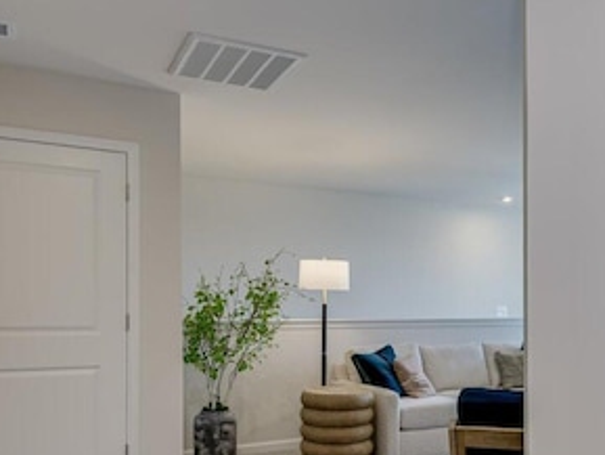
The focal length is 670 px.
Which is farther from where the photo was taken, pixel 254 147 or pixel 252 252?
pixel 252 252

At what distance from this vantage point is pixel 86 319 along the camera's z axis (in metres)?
3.62

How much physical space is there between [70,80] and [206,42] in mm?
952

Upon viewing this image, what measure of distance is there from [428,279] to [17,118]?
13.4ft

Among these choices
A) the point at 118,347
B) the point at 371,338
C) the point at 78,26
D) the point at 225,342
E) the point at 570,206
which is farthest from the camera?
the point at 371,338

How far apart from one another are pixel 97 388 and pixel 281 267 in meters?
2.48

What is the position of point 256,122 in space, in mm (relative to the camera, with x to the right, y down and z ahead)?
(-267, -627, 4292)

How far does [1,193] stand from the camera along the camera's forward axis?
3548 millimetres

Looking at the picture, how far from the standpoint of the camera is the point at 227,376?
5083mm

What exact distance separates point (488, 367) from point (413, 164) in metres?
1.93

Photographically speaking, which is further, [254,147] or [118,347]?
[254,147]

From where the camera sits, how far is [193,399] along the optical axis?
16.3 feet

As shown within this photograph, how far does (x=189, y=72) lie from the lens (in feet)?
11.5

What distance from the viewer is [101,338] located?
3632 millimetres

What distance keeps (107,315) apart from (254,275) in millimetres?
2168

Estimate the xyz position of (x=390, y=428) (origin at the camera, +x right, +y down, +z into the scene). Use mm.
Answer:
(619, 1411, 4527)

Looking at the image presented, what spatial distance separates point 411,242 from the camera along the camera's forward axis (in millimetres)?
6473

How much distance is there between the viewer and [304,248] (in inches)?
235

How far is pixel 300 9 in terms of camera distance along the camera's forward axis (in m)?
2.82

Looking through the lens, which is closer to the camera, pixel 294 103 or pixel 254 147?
pixel 294 103

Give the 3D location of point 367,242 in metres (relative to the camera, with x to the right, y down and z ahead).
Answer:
(0.62, 0.15, 6.25)

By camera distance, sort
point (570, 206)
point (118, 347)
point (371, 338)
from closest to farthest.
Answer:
point (570, 206) < point (118, 347) < point (371, 338)

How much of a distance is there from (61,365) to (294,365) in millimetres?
2214
